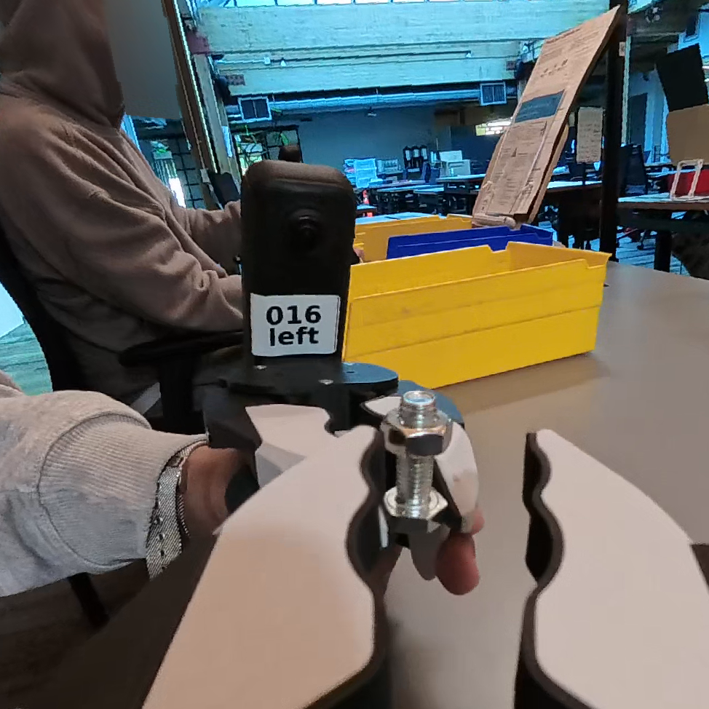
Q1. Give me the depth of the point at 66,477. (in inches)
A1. About 12.8 in from the camera.

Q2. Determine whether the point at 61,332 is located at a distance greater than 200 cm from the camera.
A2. Nope.

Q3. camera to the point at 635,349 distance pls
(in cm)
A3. Roughly 62.7 cm from the viewpoint.

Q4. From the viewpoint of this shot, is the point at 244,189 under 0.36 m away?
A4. Yep.

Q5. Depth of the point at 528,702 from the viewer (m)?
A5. About 0.065 m.

